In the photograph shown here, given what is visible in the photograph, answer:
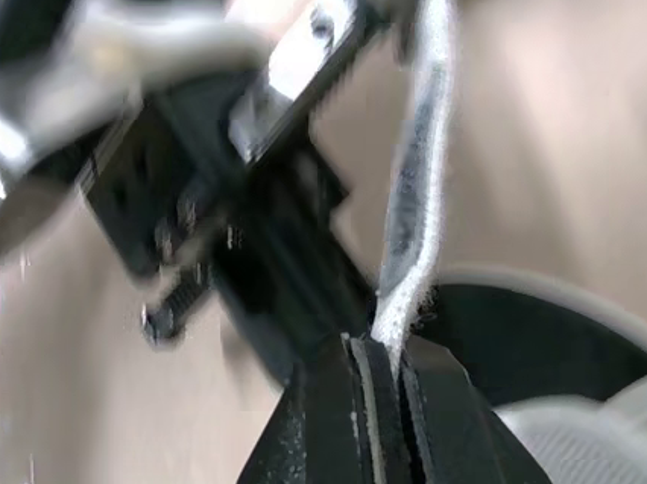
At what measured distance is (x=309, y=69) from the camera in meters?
0.122

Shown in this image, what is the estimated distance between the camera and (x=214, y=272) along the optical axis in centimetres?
14.3

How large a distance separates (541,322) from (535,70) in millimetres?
77

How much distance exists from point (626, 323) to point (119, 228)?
0.117 meters

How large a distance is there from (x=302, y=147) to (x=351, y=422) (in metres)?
0.102

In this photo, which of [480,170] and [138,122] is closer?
[138,122]

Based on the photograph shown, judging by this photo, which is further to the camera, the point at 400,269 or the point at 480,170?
the point at 480,170

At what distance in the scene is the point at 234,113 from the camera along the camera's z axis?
133mm

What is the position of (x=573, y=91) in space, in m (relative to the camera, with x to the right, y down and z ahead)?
(0.068, -0.041, 0.165)

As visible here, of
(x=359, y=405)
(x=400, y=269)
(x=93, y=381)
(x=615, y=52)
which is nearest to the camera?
(x=359, y=405)

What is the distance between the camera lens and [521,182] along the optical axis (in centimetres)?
16.4

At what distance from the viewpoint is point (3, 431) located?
25.0cm

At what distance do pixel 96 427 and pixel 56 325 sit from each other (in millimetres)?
58

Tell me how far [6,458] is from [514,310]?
0.220 metres

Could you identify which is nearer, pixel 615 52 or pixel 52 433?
pixel 615 52

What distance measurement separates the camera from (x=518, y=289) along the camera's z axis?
0.479 ft

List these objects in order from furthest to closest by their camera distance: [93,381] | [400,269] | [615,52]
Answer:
[93,381]
[615,52]
[400,269]

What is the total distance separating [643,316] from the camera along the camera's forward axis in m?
0.135

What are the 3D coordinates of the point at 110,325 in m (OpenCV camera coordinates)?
(-0.086, 0.034, 0.236)

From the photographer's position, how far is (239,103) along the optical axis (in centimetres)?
13.4

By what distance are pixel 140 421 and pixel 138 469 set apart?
1.7cm

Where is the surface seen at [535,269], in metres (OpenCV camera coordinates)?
(0.054, 0.007, 0.152)

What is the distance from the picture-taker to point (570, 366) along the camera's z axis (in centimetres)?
12.8
